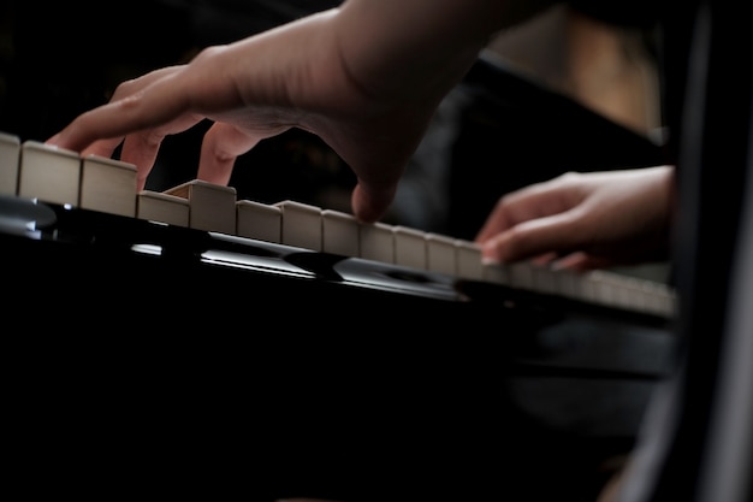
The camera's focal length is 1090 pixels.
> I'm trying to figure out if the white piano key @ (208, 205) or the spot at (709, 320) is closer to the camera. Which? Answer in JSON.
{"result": "spot at (709, 320)"}
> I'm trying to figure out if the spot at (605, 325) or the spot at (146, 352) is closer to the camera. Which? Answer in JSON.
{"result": "spot at (146, 352)"}
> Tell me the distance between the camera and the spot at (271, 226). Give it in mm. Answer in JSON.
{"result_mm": 468}
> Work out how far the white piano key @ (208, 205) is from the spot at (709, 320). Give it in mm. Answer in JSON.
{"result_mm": 205}
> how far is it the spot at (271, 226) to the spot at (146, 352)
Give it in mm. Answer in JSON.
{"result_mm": 77}
